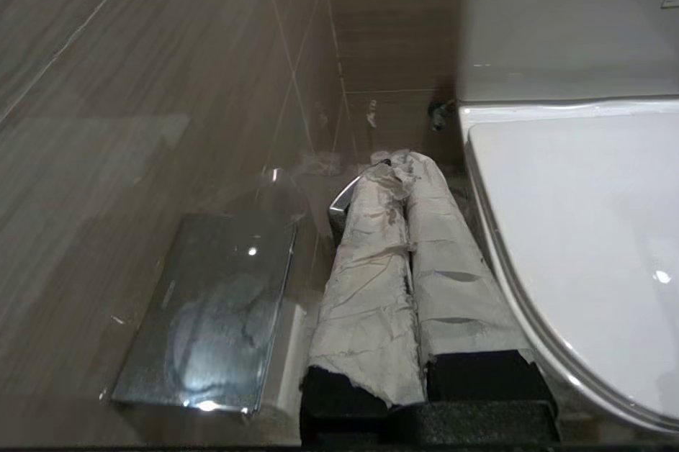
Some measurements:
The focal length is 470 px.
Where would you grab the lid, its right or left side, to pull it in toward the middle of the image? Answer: Left.
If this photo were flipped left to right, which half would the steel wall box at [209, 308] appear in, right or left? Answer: Right.
